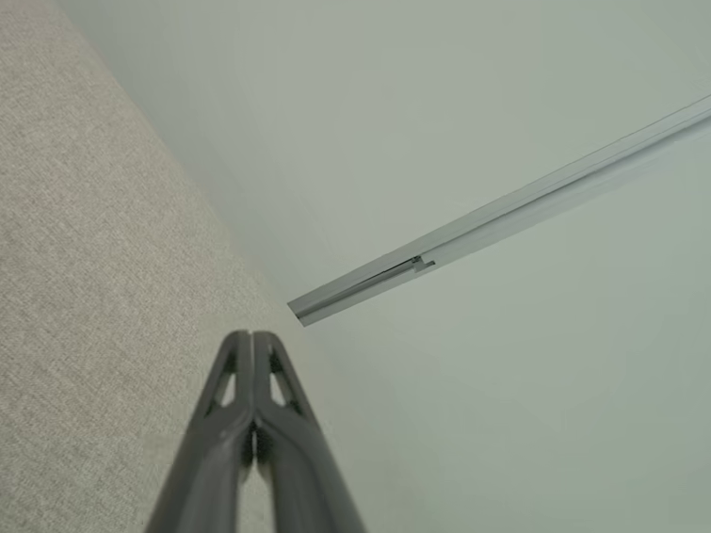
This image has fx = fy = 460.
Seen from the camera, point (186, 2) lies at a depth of 546 millimeters.
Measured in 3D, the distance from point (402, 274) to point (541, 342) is 265 millimeters.
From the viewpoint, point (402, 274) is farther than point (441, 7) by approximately 208 millimeters.
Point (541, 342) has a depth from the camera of 841 millimeters.
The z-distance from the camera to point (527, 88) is 618 millimeters.
